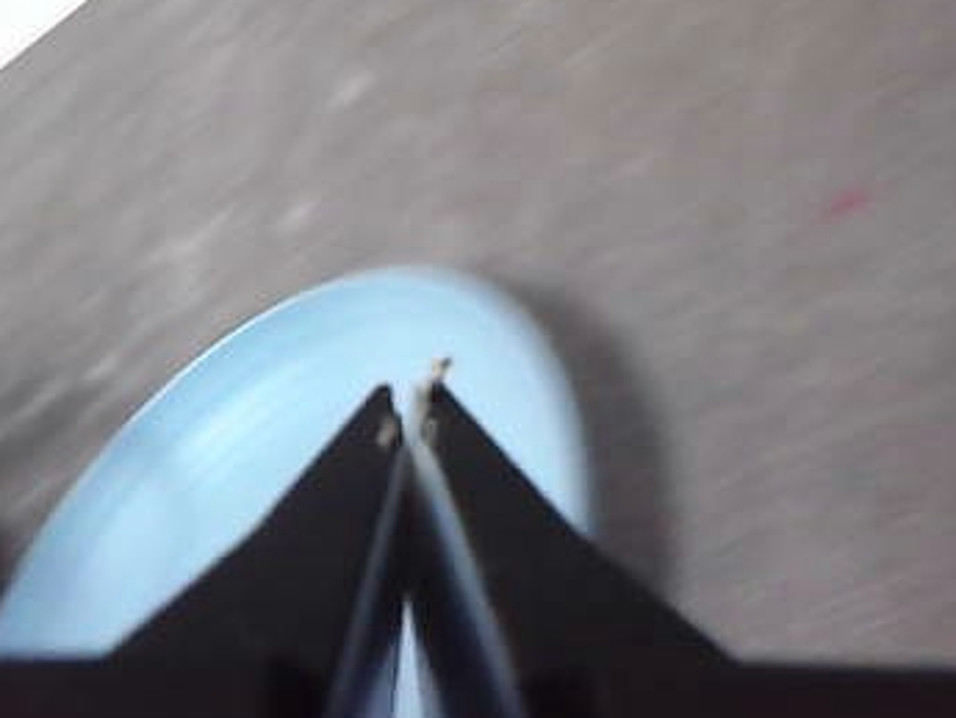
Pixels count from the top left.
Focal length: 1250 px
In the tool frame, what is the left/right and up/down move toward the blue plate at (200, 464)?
You'd move 6.2cm to the left and 14.1cm down.
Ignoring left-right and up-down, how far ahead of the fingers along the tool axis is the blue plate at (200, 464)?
19.9cm in the pointing direction.
